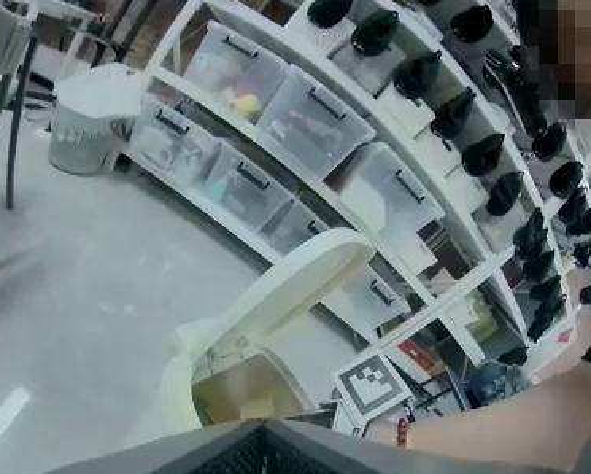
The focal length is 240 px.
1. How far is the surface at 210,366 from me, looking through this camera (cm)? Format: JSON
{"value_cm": 25.2}
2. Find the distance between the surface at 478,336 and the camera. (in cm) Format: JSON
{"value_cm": 167.0}
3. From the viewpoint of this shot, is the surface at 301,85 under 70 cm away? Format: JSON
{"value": false}
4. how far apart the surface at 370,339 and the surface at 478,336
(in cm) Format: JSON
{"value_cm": 108.8}
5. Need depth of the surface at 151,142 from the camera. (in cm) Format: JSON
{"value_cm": 105.6}
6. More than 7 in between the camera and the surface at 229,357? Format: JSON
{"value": true}
